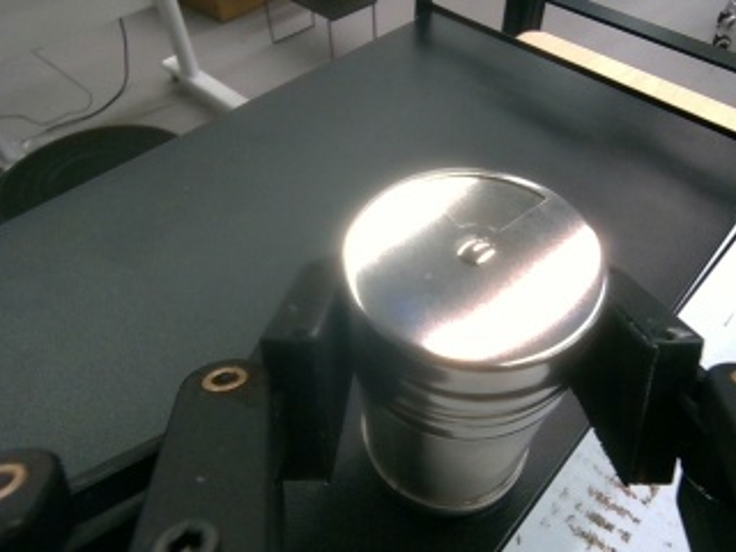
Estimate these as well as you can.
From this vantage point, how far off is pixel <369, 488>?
12.9 cm.

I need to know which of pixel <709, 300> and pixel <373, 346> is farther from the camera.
Pixel <709, 300>.

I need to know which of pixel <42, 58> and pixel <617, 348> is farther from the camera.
Pixel <42, 58>.

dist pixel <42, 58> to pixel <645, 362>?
237.5 cm.

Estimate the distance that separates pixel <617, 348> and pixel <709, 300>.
32.7 cm.

